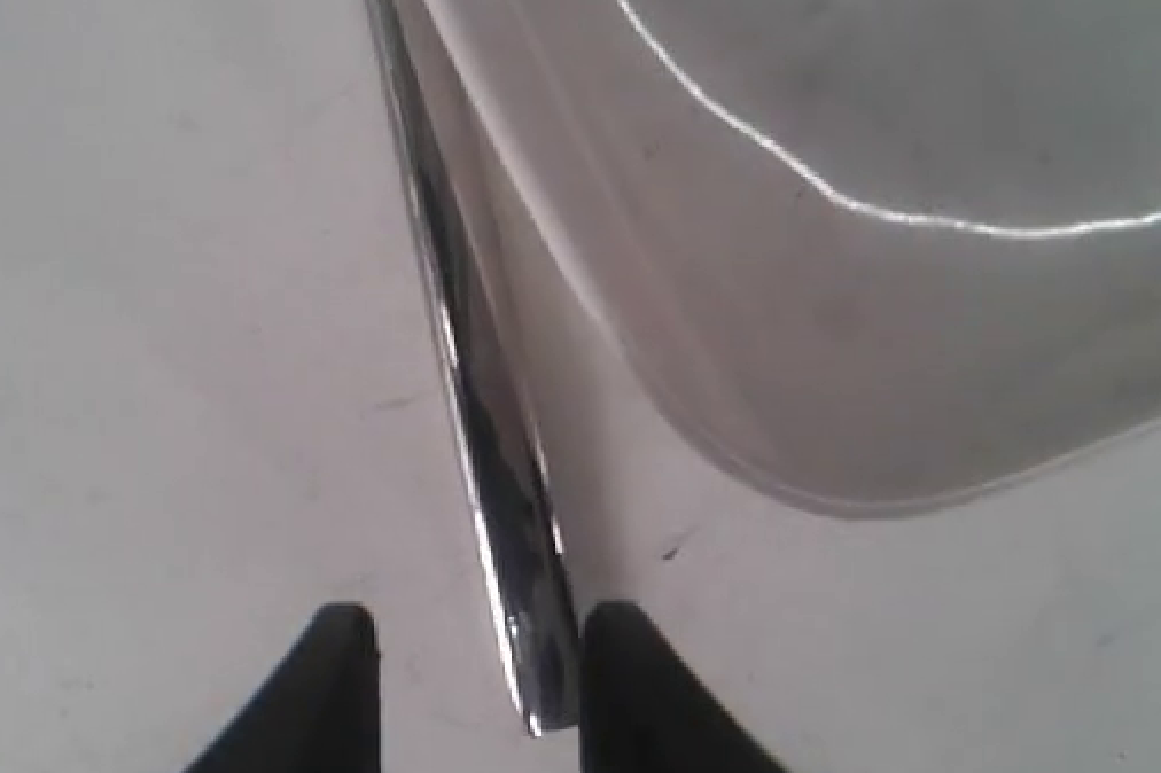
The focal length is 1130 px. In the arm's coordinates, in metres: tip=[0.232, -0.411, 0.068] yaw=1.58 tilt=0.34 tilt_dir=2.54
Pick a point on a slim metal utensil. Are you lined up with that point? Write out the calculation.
Slim metal utensil: at (480, 414)
Where the gripper would land: (430, 606)
Offset right in the picture ≈ 0.007 m
Offset up in the picture ≈ 0.026 m
Picture right, in the arm's axes = (cos(yaw), sin(yaw)) = (cos(1.58), sin(1.58)) = (-0.009, 1.000)
Picture up, in the arm's axes = (-sin(yaw), cos(yaw)) = (-1.000, -0.009)
Move = offset right × picture right + offset up × picture up = 0.007 × (-0.009, 1.000) + 0.026 × (-1.000, -0.009) = (-0.026, 0.007) m
Goal = tip + move = (0.232, -0.411) + (-0.026, 0.007) = (0.206, -0.404) m
Distance to move = √((-0.026)² + 0.007²) = 0.027 m
Lined up (within 0.02 m)? 0.027 ≥ 0.02, so no
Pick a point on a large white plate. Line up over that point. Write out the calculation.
Large white plate: at (836, 186)
Where the gripper would land: (430, 606)
Offset right in the picture ≈ 0.055 m
Offset up in the picture ≈ 0.056 m
Picture right, in the arm's axes = (cos(yaw), sin(yaw)) = (cos(1.58), sin(1.58)) = (-0.009, 1.000)
Picture up, in the arm's axes = (-sin(yaw), cos(yaw)) = (-1.000, -0.009)
Move = offset right × picture right + offset up × picture up = 0.055 × (-0.009, 1.000) + 0.056 × (-1.000, -0.009) = (-0.056, 0.054) m
Goal = tip + move = (0.232, -0.411) + (-0.056, 0.054) = (0.176, -0.357) m
Distance to move = √((-0.056)² + 0.054²) = 0.078 m
Lined up before moving (within 0.02 m)? 0.078 ≥ 0.02, so no
